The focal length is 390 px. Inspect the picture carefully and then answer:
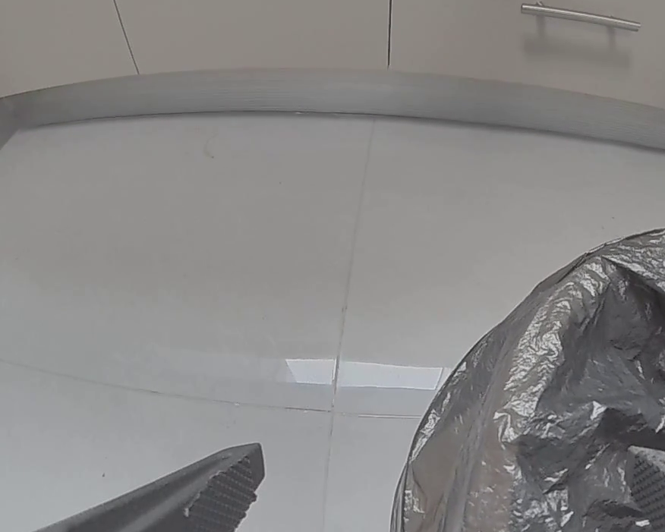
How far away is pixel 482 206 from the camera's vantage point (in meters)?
0.48

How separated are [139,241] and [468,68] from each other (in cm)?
48.1

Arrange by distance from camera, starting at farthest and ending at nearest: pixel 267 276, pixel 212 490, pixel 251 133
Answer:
pixel 251 133 > pixel 267 276 > pixel 212 490

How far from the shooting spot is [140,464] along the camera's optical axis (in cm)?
33.6

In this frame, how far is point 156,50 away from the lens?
0.52 meters

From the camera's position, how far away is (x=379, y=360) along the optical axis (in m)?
0.37

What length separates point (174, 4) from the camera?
0.46 meters

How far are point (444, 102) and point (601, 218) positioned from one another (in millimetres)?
302

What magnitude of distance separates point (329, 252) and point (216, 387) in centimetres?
19.0

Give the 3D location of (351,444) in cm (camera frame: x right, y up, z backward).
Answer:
(1.1, -15.5, -32.9)

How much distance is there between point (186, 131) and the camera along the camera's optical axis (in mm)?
641

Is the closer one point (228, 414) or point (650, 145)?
point (228, 414)

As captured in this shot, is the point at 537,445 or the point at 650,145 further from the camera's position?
the point at 650,145

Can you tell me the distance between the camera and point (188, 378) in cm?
38.4

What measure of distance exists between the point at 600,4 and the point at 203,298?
58.3 cm

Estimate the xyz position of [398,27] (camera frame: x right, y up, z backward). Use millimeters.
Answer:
(70, 298, -439)

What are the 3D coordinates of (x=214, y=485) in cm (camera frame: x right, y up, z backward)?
(-2.8, -4.7, -8.1)

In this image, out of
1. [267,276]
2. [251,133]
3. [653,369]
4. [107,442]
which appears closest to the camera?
[653,369]

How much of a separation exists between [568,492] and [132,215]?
1.885 ft

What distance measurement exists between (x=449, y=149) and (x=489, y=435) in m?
0.53

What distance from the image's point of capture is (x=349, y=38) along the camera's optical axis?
465mm

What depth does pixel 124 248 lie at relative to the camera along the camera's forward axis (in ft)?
1.63

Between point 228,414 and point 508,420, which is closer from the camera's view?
point 508,420
